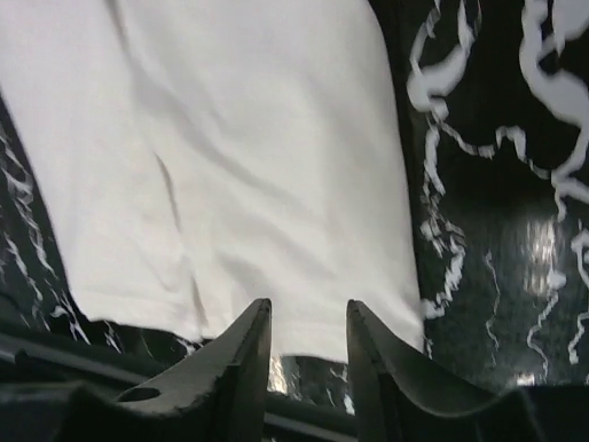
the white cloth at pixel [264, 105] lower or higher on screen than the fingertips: Higher.
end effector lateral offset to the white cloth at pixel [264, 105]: Left: 1.9 cm.
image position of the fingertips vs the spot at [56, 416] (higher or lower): Higher.
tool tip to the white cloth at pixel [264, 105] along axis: 9.2 cm.
